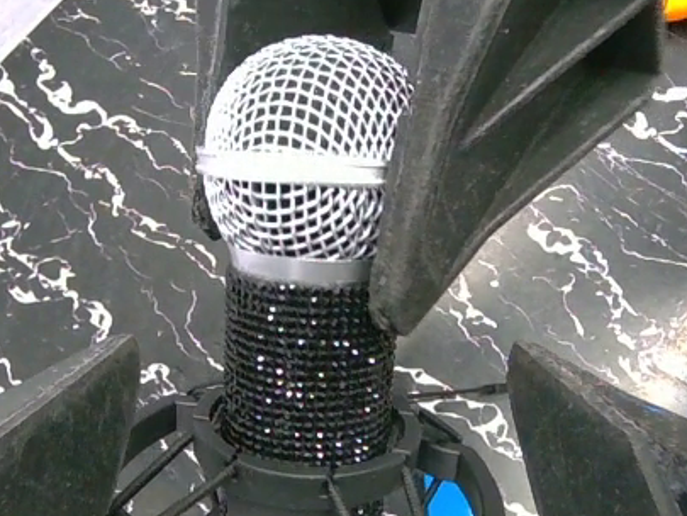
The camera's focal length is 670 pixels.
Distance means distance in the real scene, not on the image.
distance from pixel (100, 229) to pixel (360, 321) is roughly 50.2 cm
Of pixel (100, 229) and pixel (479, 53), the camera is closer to pixel (479, 53).
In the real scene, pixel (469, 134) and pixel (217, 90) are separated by 5.6 cm, point to point.
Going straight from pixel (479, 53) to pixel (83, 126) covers 58.0 cm.
